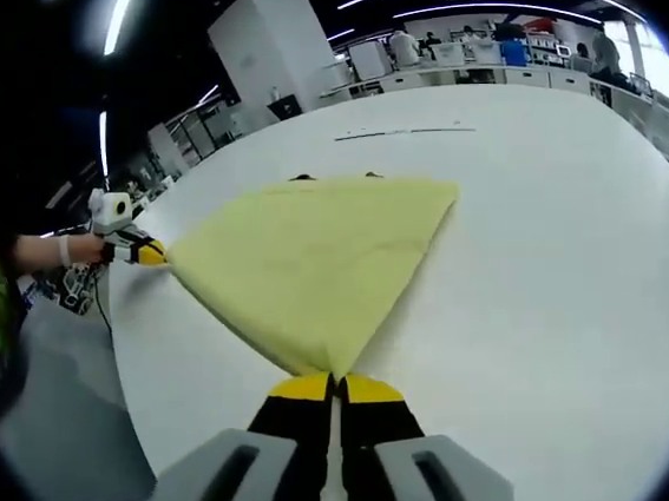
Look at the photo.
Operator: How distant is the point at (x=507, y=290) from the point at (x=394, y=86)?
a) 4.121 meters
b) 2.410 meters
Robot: b
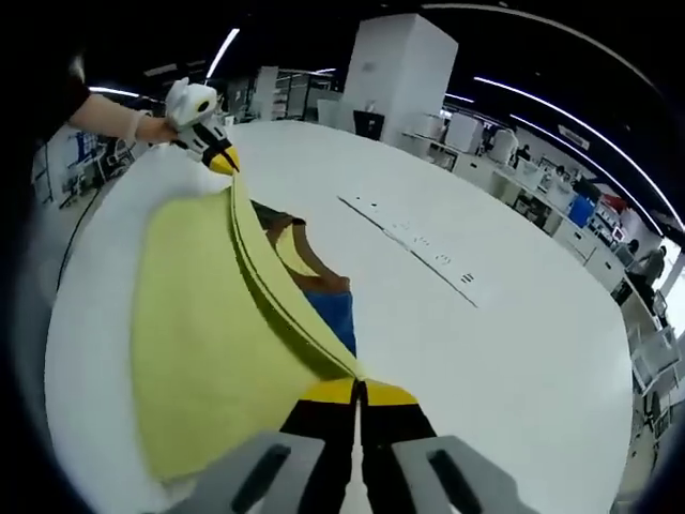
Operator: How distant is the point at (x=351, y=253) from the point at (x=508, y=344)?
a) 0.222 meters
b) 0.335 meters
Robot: a
